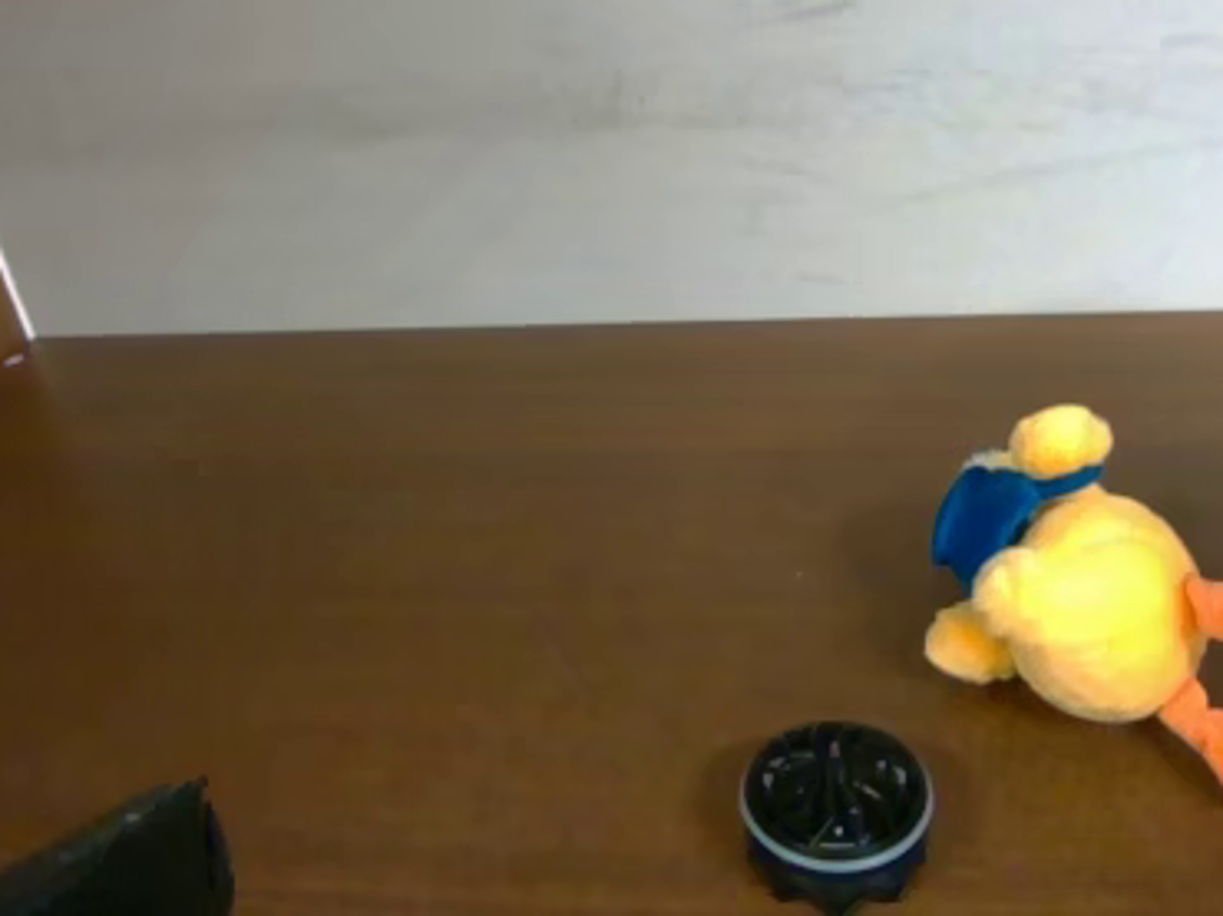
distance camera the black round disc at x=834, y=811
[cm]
roughly 28.4cm
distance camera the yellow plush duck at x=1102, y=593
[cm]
roughly 30.6cm
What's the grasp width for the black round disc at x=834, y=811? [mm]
roughly 50mm
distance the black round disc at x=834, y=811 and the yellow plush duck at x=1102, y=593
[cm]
roughly 9.8cm
